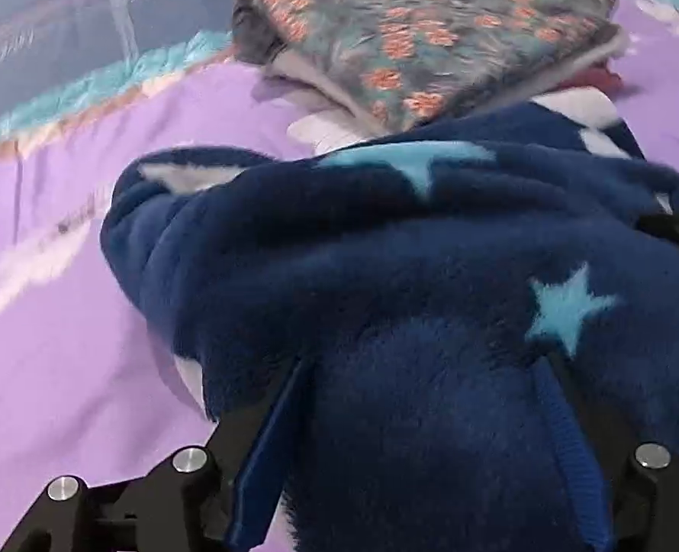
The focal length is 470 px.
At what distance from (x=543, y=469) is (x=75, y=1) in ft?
2.934

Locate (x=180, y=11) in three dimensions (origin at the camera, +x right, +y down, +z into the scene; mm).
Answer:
(-292, -440, 683)

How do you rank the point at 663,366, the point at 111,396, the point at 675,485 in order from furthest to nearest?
1. the point at 111,396
2. the point at 663,366
3. the point at 675,485

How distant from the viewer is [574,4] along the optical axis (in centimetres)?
27.9

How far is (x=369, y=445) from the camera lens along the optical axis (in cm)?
9.7

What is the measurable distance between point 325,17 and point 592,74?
0.197 metres

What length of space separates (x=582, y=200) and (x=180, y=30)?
29.47 inches

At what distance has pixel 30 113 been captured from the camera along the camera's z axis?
0.578 m

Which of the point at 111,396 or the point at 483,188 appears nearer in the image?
the point at 483,188

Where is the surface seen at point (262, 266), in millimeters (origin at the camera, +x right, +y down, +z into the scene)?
(-19, -2, 116)

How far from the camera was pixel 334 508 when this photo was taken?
0.095 metres

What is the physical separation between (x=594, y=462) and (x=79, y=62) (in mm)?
821

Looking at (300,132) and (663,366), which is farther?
(300,132)

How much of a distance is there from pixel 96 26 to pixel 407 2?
596 mm

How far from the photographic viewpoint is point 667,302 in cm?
10.1

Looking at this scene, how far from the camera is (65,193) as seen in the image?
18.18 inches

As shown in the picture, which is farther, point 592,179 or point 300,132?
point 300,132

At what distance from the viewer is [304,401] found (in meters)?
0.104

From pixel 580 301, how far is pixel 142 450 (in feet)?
0.534

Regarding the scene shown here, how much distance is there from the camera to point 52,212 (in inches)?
17.42

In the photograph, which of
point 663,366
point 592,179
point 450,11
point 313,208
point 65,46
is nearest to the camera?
point 663,366

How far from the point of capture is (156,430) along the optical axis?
0.557ft

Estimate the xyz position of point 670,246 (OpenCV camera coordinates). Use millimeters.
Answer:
(100, -8, 117)
